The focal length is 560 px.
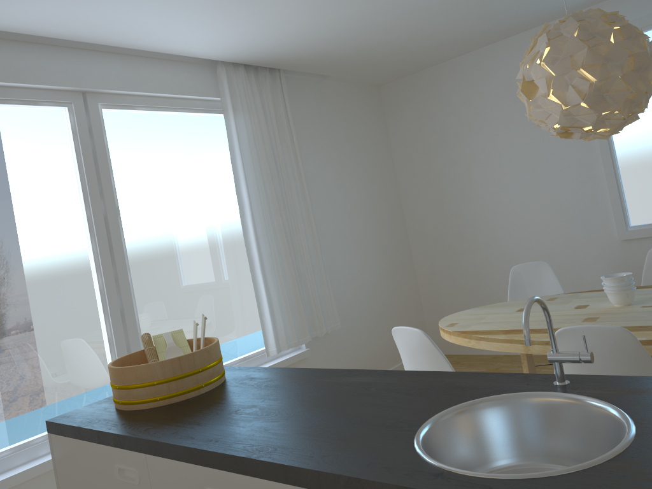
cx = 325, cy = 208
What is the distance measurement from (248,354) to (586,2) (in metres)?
3.59

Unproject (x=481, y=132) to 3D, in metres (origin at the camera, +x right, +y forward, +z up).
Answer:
(1.38, 4.99, 0.67)

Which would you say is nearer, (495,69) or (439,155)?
(495,69)

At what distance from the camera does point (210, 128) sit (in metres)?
4.04

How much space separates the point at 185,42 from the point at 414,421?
2918 millimetres

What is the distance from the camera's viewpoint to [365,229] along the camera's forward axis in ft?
16.6

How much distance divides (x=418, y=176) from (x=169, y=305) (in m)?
2.82

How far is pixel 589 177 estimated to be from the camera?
14.6 ft

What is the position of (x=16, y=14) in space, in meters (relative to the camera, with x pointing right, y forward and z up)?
(-1.50, 2.73, 0.94)

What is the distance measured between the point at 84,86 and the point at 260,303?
179cm

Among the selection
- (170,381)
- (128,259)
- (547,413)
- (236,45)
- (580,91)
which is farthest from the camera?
(236,45)

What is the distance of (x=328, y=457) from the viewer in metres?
1.12

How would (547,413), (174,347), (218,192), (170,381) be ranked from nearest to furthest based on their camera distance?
(547,413) < (170,381) < (174,347) < (218,192)

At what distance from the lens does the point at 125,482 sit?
61.3 inches

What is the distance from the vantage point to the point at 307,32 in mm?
3725

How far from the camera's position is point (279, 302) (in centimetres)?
398

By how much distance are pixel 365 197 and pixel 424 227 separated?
2.39 ft

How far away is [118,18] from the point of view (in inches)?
118

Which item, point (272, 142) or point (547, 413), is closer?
point (547, 413)

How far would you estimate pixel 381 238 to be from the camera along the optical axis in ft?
17.2

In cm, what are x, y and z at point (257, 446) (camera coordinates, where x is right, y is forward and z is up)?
(-15, 126, -53)

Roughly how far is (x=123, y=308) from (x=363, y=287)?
7.28 ft

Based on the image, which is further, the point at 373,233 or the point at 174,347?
the point at 373,233
